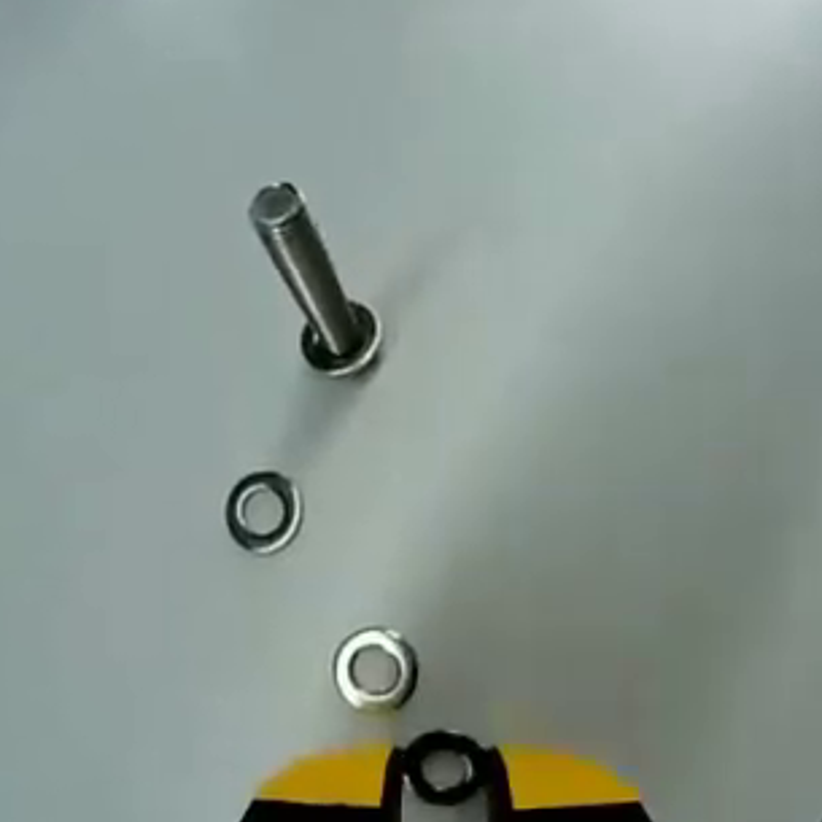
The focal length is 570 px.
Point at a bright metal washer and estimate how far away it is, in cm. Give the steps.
Pixel: (378, 664)
Edge pixels: (332, 669), (416, 669)
Apparent span = 416 - 332 = 84 px
Actual span ≈ 2.0 cm
Depth = focal length * actual span / apparent span = 570 * 2.0 / 84 = 13.6 cm
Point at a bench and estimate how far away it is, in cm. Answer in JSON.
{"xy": [672, 243], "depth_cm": 14.1}
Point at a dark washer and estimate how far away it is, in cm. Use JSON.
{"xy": [440, 772], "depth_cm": 12.4}
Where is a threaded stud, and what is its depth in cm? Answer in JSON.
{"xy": [305, 270], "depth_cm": 9.4}
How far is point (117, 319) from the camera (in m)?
0.147
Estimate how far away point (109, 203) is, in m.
0.155
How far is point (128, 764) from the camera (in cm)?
12.7
